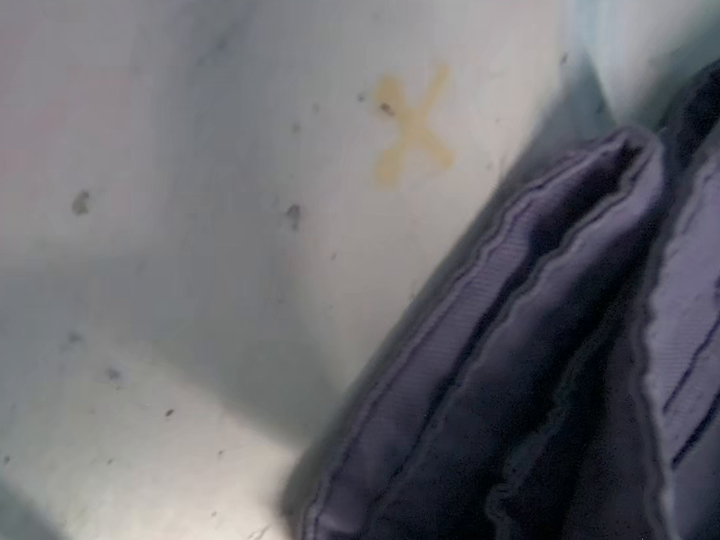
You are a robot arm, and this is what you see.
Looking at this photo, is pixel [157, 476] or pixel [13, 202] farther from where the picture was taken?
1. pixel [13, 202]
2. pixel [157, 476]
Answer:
2
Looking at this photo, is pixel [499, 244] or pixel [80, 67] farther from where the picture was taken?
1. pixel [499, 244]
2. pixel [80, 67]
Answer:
1
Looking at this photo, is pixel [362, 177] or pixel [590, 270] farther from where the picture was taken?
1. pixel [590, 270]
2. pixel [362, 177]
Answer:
1
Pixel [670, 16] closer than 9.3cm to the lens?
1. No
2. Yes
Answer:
1
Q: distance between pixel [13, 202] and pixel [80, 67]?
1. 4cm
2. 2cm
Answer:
2
